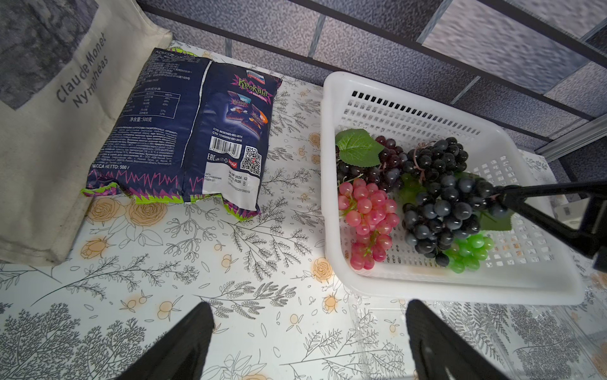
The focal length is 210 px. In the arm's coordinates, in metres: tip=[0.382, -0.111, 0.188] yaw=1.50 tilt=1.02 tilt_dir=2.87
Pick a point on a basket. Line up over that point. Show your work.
Basket: pixel (528, 272)
Spot straight below the gripper: (258, 314)
Offset right in the image ~ 0.369 m
Offset up in the image ~ 0.050 m
Image right, in the arm's axes = (cos(yaw), sin(yaw)) = (cos(1.50), sin(1.50)) = (0.071, 0.997)
Image up, in the arm's axes = (-sin(yaw), cos(yaw)) = (-0.997, 0.071)
Move = offset right * image right + offset up * image up = 0.369 * (0.071, 0.997) + 0.050 * (-0.997, 0.071) = (-0.024, 0.371) m
Target = tip + move = (0.382, -0.111) + (-0.024, 0.371) = (0.358, 0.260) m
Distance to move = sqrt((-0.024)**2 + 0.371**2) = 0.372 m
Lined up before moving (within 0.02 m)? 0.372 >= 0.02, so no
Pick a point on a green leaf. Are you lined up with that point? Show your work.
Green leaf: pixel (359, 148)
Spot straight below the gripper: (258, 314)
Offset right in the image ~ 0.114 m
Offset up in the image ~ 0.197 m
Image right, in the arm's axes = (cos(yaw), sin(yaw)) = (cos(1.50), sin(1.50)) = (0.071, 0.997)
Image up, in the arm's axes = (-sin(yaw), cos(yaw)) = (-0.997, 0.071)
Move = offset right * image right + offset up * image up = 0.114 * (0.071, 0.997) + 0.197 * (-0.997, 0.071) = (-0.188, 0.128) m
Target = tip + move = (0.382, -0.111) + (-0.188, 0.128) = (0.194, 0.017) m
Distance to move = sqrt((-0.188)**2 + 0.128**2) = 0.227 m
Lined up (within 0.02 m)? 0.227 >= 0.02, so no
